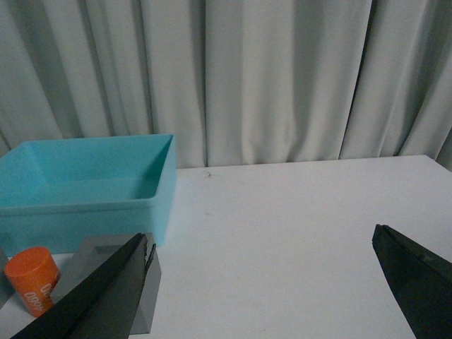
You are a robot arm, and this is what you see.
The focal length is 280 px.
how far left-right is the square-recess gray cube near (94, 250) relative to the hand
Round it.
=> 18 cm left.
Is the orange cylinder less than 10 cm away from the gripper tips or not?
=> No.
Based on the wrist camera, what up or down move of the end effector aligns it with the square-recess gray cube near (94, 250)? Round it.
=> 19 cm down.
